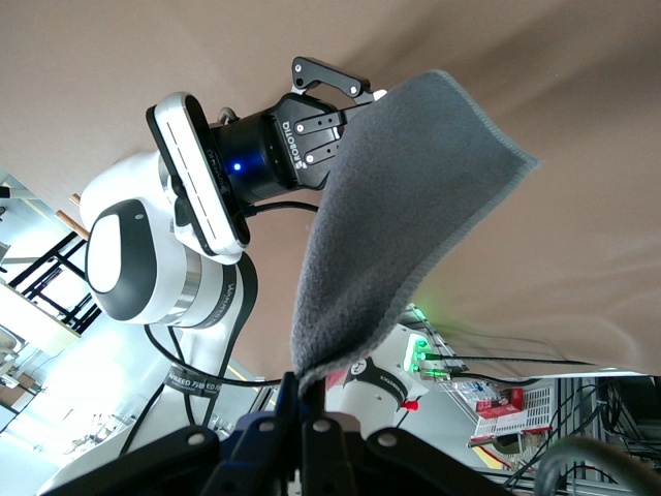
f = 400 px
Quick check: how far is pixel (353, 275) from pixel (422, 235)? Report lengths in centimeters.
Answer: approximately 3.1cm
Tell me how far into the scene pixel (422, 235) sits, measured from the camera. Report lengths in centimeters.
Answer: approximately 15.5cm
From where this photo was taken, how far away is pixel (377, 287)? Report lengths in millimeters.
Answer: approximately 147mm
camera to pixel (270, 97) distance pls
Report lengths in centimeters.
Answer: approximately 58.3cm
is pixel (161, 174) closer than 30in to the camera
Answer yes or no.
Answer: yes
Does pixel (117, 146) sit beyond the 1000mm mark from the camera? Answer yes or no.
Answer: no
